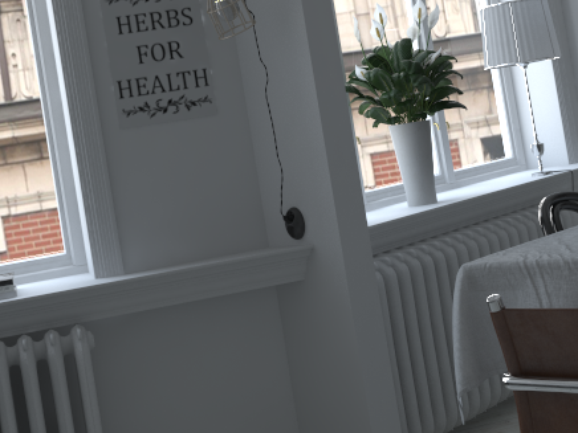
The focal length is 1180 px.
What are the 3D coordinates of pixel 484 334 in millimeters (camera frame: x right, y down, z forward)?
(411, 246, 2504)

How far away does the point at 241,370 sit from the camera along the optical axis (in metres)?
3.76

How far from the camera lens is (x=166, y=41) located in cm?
367

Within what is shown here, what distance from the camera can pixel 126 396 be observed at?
12.1ft

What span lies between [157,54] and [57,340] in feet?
3.06

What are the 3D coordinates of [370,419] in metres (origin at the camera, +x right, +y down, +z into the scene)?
(0.24, 0.60, 3.57)

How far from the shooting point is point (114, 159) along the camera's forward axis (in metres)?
3.65

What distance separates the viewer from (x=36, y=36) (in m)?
3.90

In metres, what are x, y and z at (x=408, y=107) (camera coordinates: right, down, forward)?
(0.46, -0.41, 4.46)

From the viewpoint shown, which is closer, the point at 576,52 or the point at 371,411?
the point at 371,411

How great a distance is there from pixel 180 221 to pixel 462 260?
3.75 ft

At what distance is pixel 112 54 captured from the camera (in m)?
3.63

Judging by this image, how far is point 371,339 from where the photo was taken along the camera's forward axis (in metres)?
3.60

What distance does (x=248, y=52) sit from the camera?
3.69 m

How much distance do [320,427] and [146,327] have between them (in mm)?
622

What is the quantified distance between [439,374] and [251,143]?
1087 millimetres

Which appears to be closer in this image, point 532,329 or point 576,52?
point 532,329

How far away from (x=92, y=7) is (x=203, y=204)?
709 millimetres

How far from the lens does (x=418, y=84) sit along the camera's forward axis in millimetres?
4275

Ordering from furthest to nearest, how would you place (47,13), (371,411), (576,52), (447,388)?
(576,52) → (447,388) → (47,13) → (371,411)

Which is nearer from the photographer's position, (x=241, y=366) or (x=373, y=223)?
(x=241, y=366)

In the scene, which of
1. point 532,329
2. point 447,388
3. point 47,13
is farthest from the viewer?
point 447,388

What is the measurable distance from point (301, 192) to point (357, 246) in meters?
0.24
